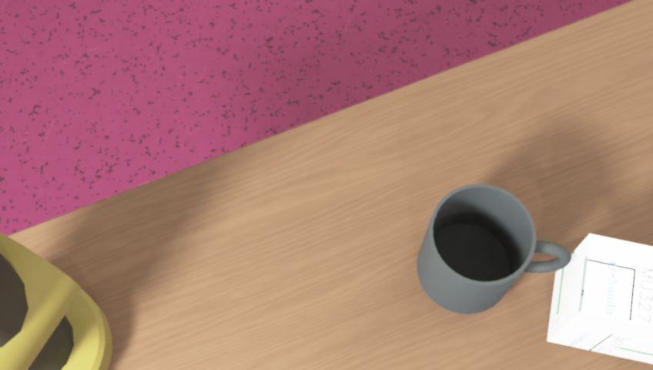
**Question:** Find the depth of point <363, 13>. In cm, please. Tell me briefly.
**Answer:** Point <363, 13> sits about 182.0 centimetres away.

**Question:** What is the distance between the camera and the mug at <480, 248> in cm? Tell me briefly.
**Answer:** Estimated at 77.7 centimetres.

**Question:** How far from the camera would you say point <641, 288> is in cm? Tell me briefly.
**Answer:** Its depth is about 66.1 centimetres.

**Question:** For this image, determine the depth of point <604, 285>. In cm, please. Tell me briefly.
**Answer:** 66.2 centimetres or so.

**Question:** please estimate depth for point <232, 40>
In cm, please. Tell me briefly.
**Answer:** Point <232, 40> sits about 179.4 centimetres away.

